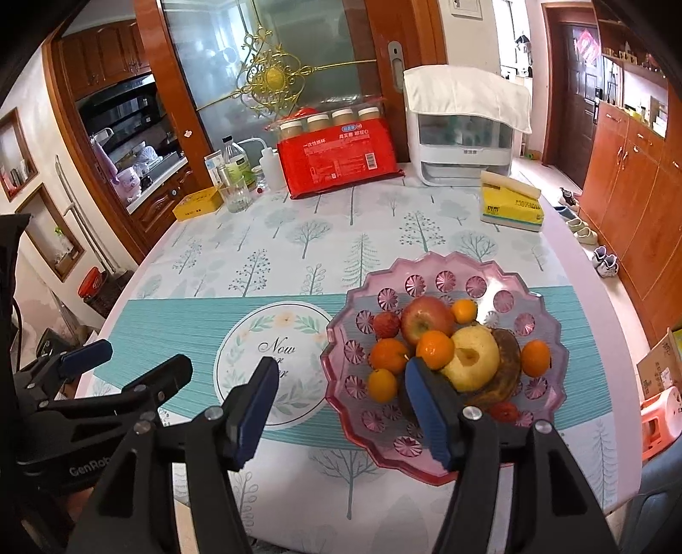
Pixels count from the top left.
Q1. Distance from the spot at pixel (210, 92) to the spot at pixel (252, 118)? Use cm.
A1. Roughly 19.2 cm in a straight line.

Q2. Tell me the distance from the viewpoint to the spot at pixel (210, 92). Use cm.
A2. Somewhere near 57.9 cm.

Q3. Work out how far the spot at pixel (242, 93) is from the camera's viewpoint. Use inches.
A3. Close to 23.3 in.

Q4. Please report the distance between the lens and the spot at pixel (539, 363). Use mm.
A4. The spot at pixel (539, 363) sits about 205 mm away.

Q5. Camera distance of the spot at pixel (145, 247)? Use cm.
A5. The depth is 121.6 cm.

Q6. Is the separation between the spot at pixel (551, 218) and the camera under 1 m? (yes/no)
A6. Yes.

